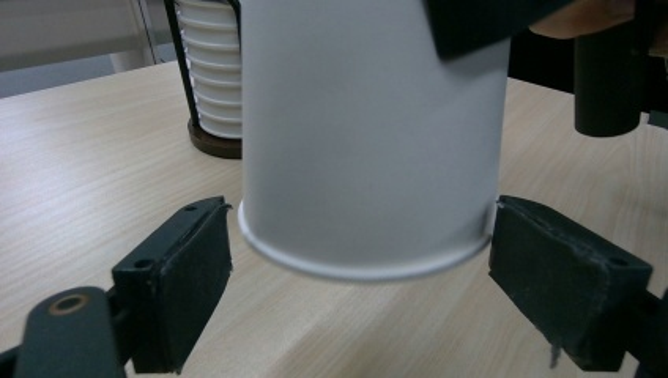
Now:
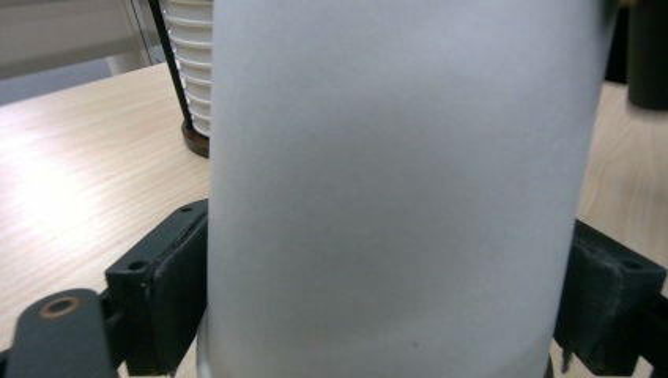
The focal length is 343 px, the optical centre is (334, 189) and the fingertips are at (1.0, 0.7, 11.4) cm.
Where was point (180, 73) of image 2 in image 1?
[190, 72]
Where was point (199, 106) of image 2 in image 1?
[206, 105]
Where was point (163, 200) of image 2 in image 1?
[168, 194]
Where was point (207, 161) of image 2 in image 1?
[212, 158]
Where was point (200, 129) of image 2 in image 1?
[207, 128]
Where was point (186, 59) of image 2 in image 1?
[197, 59]
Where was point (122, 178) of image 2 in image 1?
[128, 172]
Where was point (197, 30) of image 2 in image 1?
[210, 32]
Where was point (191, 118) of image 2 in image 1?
[198, 117]
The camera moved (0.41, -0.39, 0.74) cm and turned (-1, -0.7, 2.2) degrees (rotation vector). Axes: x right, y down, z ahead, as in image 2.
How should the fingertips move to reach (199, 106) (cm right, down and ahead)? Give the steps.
Same point in image 1: (206, 105)
Lens distortion: small
Without the rotation = (206, 105) rotated by (1, 0.7, -2.2) degrees = (207, 104)
Shift in x = 207 - 199 = 8 px, too small to triangulate
Estimated depth: about 27.0 cm
Right of the camera = (x - centre x) * depth / focal length = (199 - 334) * 27.0 / 343 = -10.6 cm
Down from the camera = (y - centre y) * depth / focal length = (106 - 189) * 27.0 / 343 = -6.5 cm
Offset = (right, down, depth) - fingertips = (-10.6, -6.5, 27.0) - (1.0, 0.7, 11.4) = (-11.6, -7.2, 15.6) cm
Between the fingers? no
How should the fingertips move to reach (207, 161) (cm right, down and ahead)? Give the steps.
Same point in image 1: (212, 158)
Lens distortion: small
Without the rotation = (212, 158) rotated by (1, 0.7, -2.2) degrees = (215, 157)
Shift in x = 215 - 207 = 8 px, too small to triangulate
Estimated depth: about 28.4 cm
Right of the camera = (x - centre x) * depth / focal length = (207 - 334) * 28.4 / 343 = -10.5 cm
Down from the camera = (y - centre y) * depth / focal length = (161 - 189) * 28.4 / 343 = -2.3 cm
Offset = (right, down, depth) - fingertips = (-10.5, -2.3, 28.4) - (1.0, 0.7, 11.4) = (-11.5, -3.0, 17.0) cm
Between the fingers? no
